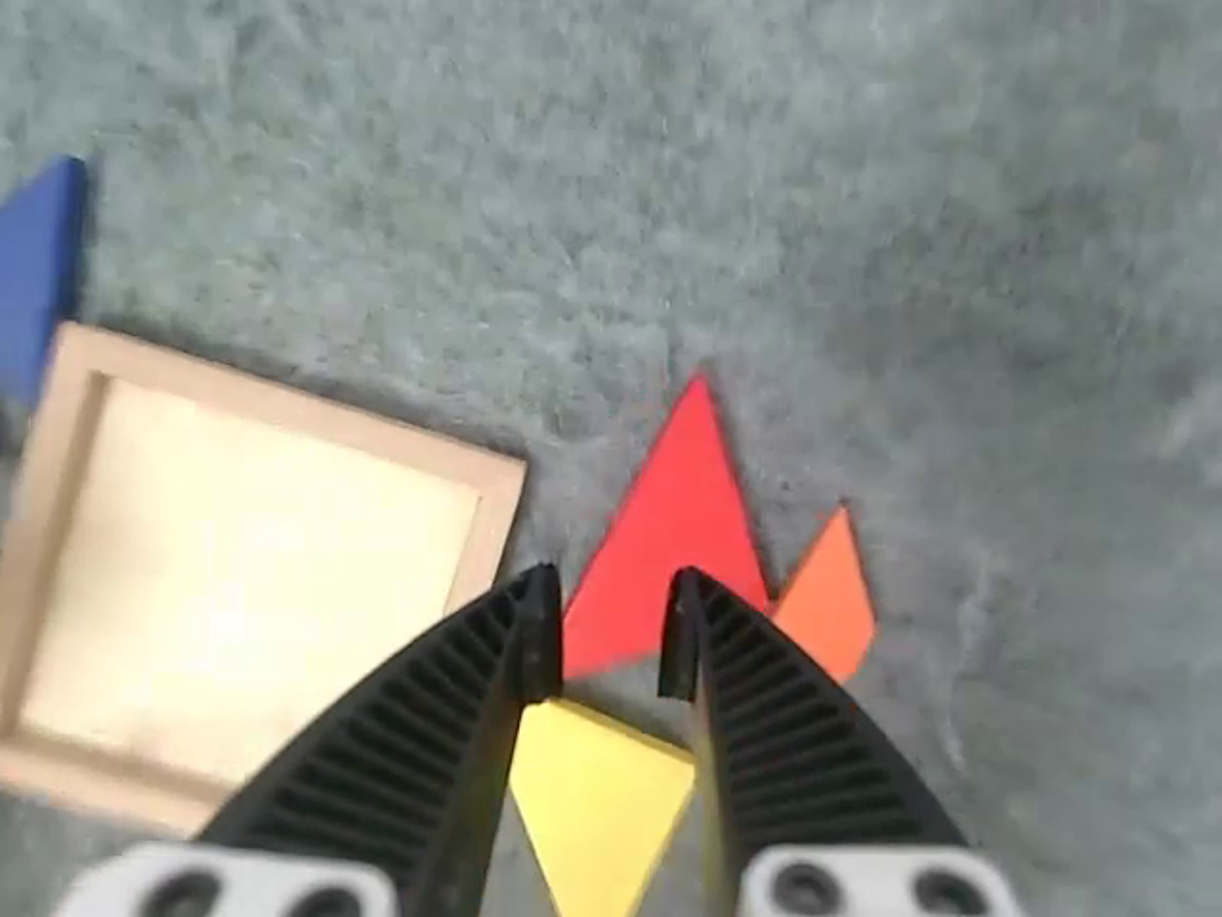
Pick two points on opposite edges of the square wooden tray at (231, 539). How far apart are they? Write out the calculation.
Actual size: about 12.1 cm
Edges: (162, 828), (296, 392)
Size in the image = sqrt((296 - 162)^2 + (828 - 392)^2) = 456 px
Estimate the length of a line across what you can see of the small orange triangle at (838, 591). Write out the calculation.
Actual size: about 2.5 cm
Edges: (798, 565), (873, 615)
Size in the image = sqrt((873 - 798)^2 + (615 - 565)^2) = 90 px
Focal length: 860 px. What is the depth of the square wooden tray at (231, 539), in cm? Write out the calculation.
Distance = focal length * actual size / size in the image = 860 * 12.1 / 456 = 22.8 cm
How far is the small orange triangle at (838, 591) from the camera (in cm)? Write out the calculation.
Distance = focal length * actual size / size in the image = 860 * 2.5 / 90 = 23.9 cm
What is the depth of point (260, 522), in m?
0.231
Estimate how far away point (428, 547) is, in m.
0.232
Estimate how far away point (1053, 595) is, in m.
0.238
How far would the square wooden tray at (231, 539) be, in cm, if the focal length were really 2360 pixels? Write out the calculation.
Distance = focal length * actual size / size in the image = 2360 * 12.1 / 456 = 62.6 cm
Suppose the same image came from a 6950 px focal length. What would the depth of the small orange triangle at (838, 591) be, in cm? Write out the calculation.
Distance = focal length * actual size / size in the image = 6950 * 2.5 / 90 = 193.1 cm
